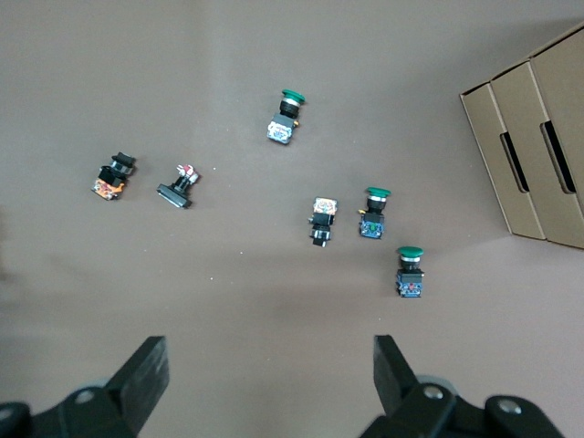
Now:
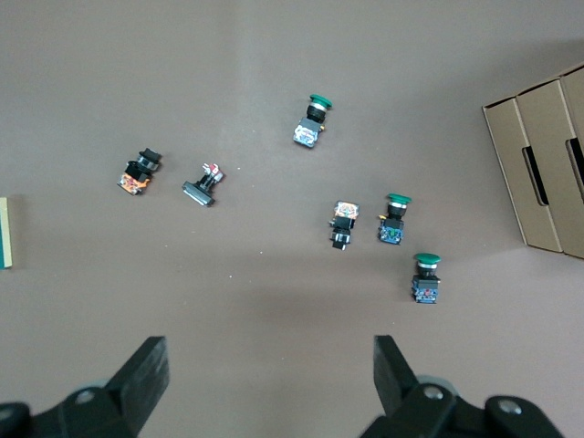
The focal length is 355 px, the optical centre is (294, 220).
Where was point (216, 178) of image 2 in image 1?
[191, 179]
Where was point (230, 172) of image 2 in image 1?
[205, 173]
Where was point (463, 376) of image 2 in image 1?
[453, 370]
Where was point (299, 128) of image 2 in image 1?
[272, 124]
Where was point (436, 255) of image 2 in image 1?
[419, 247]
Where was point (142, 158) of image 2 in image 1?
[115, 162]
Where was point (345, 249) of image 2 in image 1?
[325, 246]
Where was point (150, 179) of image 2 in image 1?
[124, 183]
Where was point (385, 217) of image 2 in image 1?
[365, 211]
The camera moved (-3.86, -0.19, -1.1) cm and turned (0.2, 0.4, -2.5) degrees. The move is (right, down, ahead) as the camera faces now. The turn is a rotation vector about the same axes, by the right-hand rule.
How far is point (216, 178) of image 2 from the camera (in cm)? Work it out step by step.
Same point in image 1: (191, 179)
Lens distortion: small
Corrected for the turn = (191, 179) rotated by (-0.2, -0.4, 2.5) degrees = (190, 176)
Parallax in x = 190 - 216 = -26 px
Pixels from centre = 190 - 294 = -104 px
Depth = (focal length * move right - pixels from centre * move ahead) / parallax = (355 * (-3.86) - (-104) * (-1.1)) / (-26) = (-1370.3 - 114.4) / (-26) = -1484.7 / (-26) = 57.1 cm
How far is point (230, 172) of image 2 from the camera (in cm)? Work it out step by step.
Same point in image 1: (205, 173)
Lens distortion: small
Corrected for the turn = (205, 173) rotated by (-0.2, -0.4, 2.5) degrees = (205, 170)
Parallax in x = 205 - 230 = -25 px
Pixels from centre = 205 - 294 = -89 px
Depth = (focal length * move right - pixels from centre * move ahead) / parallax = (355 * (-3.86) - (-89) * (-1.1)) / (-25) = (-1370.3 - 97.9) / (-25) = -1468.2 / (-25) = 58.7 cm
